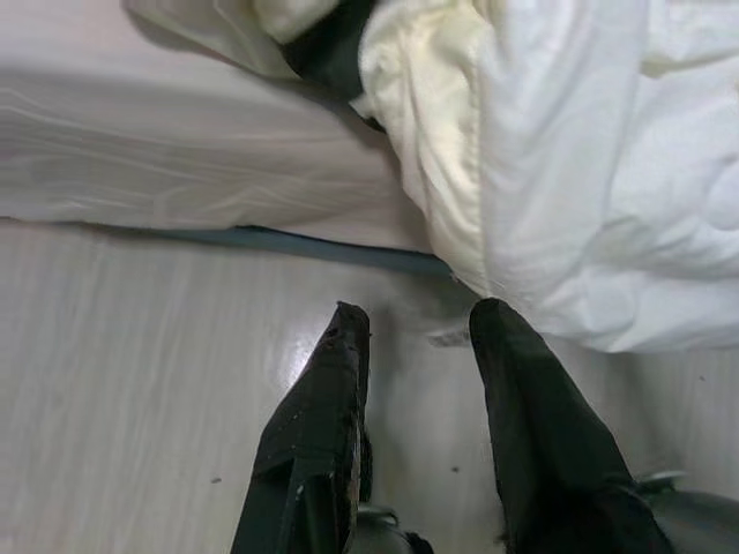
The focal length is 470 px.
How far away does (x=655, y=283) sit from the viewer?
0.210 meters

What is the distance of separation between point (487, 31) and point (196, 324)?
0.543 meters

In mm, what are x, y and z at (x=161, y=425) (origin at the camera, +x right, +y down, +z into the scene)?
(-266, 186, 575)

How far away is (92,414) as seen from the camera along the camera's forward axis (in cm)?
57.2

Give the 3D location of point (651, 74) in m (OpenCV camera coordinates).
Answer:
(0.105, -0.077, 0.175)

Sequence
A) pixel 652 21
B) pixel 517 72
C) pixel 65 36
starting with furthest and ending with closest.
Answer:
pixel 65 36, pixel 652 21, pixel 517 72

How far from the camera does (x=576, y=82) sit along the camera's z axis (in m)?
0.144

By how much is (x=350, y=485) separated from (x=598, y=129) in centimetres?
14.1

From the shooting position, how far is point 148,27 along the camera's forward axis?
209 millimetres

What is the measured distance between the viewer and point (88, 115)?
242 mm

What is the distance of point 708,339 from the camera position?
0.254 meters

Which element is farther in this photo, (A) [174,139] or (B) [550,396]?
(A) [174,139]

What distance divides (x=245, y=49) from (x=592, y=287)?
177mm

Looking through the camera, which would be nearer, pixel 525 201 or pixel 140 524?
pixel 525 201

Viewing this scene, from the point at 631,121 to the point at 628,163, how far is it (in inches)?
0.60

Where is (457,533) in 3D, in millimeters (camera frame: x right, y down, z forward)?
(103, 322, 577)

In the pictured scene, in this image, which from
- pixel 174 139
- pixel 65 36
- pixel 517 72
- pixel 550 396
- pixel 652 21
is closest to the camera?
pixel 550 396

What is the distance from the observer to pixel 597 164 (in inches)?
6.28

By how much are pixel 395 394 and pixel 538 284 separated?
1.449ft

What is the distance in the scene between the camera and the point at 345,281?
0.613 metres

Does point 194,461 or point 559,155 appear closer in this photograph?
point 559,155

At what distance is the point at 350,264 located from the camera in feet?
2.022

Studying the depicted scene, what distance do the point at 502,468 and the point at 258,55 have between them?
0.603ft
